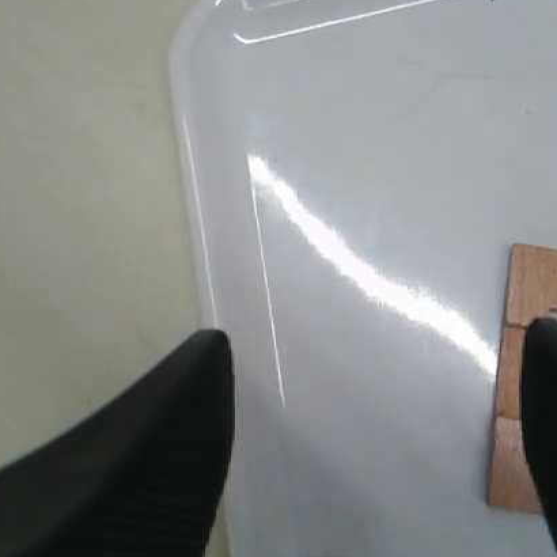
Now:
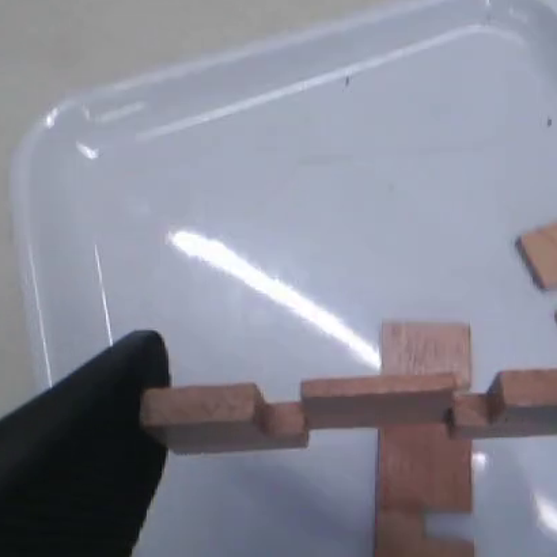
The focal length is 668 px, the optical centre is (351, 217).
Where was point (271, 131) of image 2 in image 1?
[415, 43]
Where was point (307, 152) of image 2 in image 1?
[449, 69]
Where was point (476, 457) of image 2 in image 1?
out of view
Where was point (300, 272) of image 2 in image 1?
[436, 185]
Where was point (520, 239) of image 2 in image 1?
out of view
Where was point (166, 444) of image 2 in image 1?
on the gripper
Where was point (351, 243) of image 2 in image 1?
[486, 163]
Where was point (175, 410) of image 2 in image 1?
moved
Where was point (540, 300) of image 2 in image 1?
out of view
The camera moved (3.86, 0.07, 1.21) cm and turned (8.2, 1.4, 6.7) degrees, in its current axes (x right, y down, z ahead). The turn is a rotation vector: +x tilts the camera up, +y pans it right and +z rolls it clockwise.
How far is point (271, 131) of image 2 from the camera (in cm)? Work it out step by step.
In image 1: (415, 43)
Lens distortion: small
Without the rotation = (415, 43) rotated by (-8.2, -1.4, -6.7) degrees = (382, 137)
Disparity in x = 382 - 271 = 111 px
Pixels from centre = 382 - 351 = 31 px
Depth = (focal length · move right - pixels from centre · move ahead) / disparity = (668 · 3.86 - 31 · 1.21) / 111 = (2578.48 - 37.51) / 111 = 2540.97 / 111 = 22.9 cm
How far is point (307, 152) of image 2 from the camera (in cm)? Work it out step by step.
In image 1: (449, 69)
Lens distortion: small
Without the rotation = (449, 69) rotated by (-8.2, -1.4, -6.7) degrees = (418, 158)
Disparity in x = 418 - 307 = 111 px
Pixels from centre = 418 - 351 = 67 px
Depth = (focal length · move right - pixels from centre · move ahead) / disparity = (668 · 3.86 - 67 · 1.21) / 111 = (2578.48 - 81.07) / 111 = 2497.41 / 111 = 22.5 cm
